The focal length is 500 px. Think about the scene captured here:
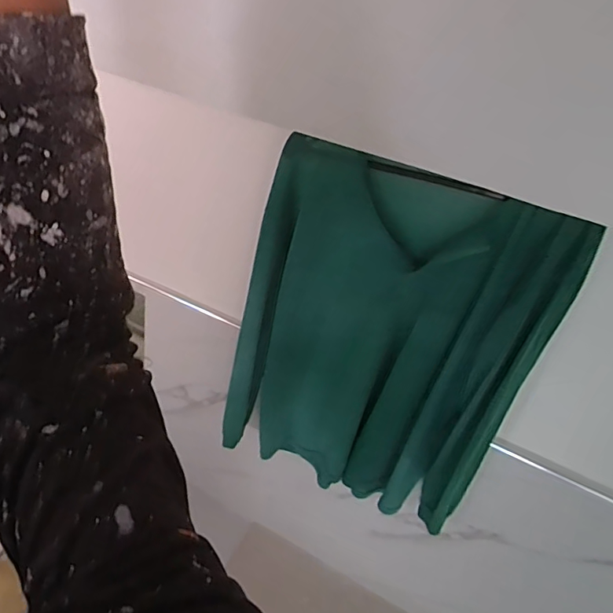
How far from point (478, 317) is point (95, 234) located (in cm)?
64.4

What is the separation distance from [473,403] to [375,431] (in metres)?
0.200

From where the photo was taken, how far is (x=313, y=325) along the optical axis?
89.2 centimetres

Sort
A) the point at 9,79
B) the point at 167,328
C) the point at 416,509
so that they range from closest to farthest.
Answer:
the point at 9,79 → the point at 416,509 → the point at 167,328

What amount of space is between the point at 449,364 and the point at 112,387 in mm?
687

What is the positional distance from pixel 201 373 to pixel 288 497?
0.395 meters

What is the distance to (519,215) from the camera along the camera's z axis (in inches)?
26.31

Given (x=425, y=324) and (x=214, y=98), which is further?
(x=425, y=324)

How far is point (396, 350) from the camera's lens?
86.4 cm

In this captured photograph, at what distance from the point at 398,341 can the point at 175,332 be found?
55.2 centimetres

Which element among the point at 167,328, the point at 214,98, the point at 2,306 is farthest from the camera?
the point at 167,328

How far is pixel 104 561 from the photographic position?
0.647 ft

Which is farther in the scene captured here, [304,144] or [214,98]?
[304,144]

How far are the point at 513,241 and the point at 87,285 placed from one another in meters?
0.592

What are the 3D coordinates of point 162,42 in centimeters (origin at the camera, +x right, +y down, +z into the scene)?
(-10.4, -19.1, 35.1)

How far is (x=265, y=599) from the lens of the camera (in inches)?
50.11

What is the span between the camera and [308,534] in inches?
48.89

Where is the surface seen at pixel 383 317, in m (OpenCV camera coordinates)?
(0.124, 0.018, 0.839)

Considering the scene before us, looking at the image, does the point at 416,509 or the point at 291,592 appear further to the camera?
the point at 291,592

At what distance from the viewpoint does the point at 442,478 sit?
96.4cm

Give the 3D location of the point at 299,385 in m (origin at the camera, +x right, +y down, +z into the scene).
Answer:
(-0.017, 0.156, 0.986)

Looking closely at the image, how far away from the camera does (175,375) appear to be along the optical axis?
1187 mm

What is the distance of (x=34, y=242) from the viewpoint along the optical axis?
0.229 m
